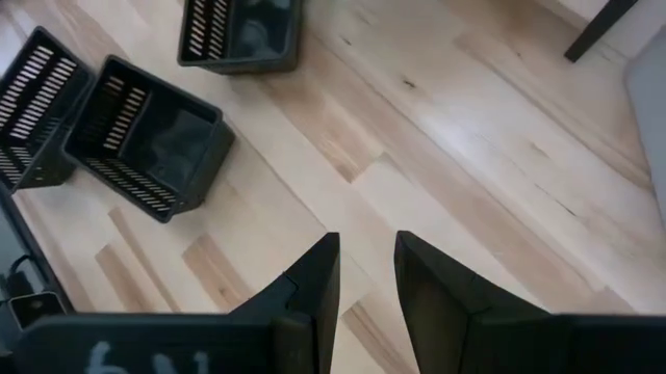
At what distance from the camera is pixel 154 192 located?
0.338 meters

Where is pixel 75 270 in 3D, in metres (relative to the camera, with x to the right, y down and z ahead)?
(-0.300, 0.093, 0.384)

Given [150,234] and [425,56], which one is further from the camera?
[150,234]

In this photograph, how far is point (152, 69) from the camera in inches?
15.47

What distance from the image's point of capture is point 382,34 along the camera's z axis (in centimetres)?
32.1

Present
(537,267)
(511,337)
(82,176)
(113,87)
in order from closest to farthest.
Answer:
(511,337)
(537,267)
(113,87)
(82,176)

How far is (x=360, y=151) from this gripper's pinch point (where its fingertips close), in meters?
0.211

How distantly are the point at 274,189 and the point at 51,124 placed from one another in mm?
326

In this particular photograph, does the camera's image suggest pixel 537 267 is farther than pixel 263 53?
No

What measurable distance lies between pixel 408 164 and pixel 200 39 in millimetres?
239

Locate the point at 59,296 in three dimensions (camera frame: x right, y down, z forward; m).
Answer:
(-0.310, 0.120, 0.374)

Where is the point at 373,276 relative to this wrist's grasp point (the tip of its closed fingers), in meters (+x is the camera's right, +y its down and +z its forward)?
(0.021, 0.058, 0.186)

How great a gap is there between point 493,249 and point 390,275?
0.087 meters

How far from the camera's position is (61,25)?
44.3 centimetres

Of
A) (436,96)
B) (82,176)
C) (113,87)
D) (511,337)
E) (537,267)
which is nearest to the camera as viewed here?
(511,337)

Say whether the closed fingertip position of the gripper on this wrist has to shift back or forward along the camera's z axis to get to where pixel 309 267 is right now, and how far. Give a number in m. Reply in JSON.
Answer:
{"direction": "back", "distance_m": 0.030}

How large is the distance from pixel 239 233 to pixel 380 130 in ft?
0.554

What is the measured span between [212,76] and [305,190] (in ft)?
0.557

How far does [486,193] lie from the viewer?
0.917 feet

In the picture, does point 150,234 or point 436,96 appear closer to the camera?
point 436,96

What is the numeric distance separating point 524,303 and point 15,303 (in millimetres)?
458

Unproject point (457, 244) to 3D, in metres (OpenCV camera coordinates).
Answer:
(0.100, 0.046, 0.281)

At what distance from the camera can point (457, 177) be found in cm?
28.7

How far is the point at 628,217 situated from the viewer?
251 mm

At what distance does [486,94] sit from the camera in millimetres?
289

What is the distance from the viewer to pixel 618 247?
0.251 meters

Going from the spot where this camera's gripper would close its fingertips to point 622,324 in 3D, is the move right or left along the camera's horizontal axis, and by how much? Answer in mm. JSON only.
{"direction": "right", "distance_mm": 18}
